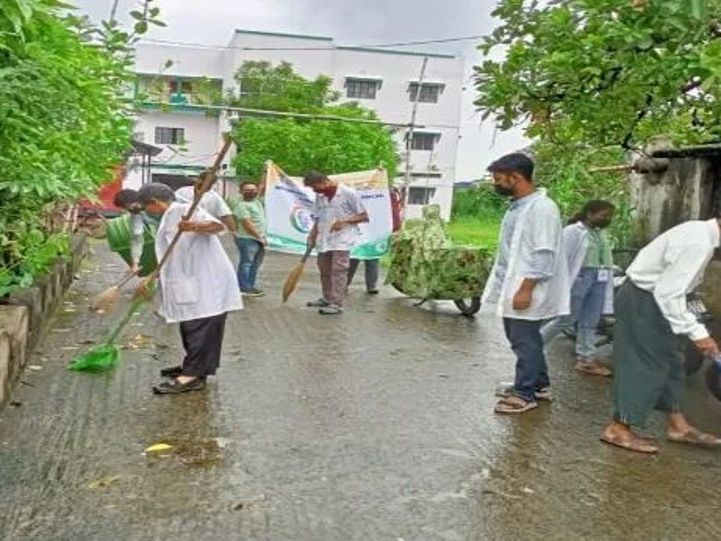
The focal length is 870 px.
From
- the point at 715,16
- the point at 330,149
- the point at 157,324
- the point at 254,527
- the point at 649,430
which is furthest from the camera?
the point at 330,149

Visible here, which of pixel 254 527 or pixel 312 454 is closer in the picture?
pixel 254 527

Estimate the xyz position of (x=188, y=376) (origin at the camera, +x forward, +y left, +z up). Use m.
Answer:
(5.39, 1.07, -0.66)

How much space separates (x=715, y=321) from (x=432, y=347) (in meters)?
2.90

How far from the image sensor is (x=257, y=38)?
38264 millimetres

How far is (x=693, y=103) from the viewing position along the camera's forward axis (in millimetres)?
6336

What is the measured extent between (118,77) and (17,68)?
2081 millimetres

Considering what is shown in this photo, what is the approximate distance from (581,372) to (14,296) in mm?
4059

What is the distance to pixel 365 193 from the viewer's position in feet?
41.3

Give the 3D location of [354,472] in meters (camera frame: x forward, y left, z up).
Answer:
(4.04, 0.03, -0.94)

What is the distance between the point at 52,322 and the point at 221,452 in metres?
4.08

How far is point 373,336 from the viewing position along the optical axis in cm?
759

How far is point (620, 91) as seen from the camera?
5.17m

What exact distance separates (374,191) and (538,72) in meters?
7.31

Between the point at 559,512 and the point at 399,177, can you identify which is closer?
the point at 559,512

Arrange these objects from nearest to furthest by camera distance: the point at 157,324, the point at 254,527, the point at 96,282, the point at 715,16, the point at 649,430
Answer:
the point at 254,527, the point at 715,16, the point at 649,430, the point at 157,324, the point at 96,282

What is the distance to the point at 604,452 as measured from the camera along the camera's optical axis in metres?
4.51

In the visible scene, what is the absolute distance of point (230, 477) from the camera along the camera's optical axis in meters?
3.91

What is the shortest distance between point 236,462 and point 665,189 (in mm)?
7278

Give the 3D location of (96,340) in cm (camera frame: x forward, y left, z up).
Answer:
(711, 217, -57)

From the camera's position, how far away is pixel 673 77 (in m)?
4.23

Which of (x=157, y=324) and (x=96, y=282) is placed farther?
(x=96, y=282)

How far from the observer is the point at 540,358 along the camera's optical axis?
521cm
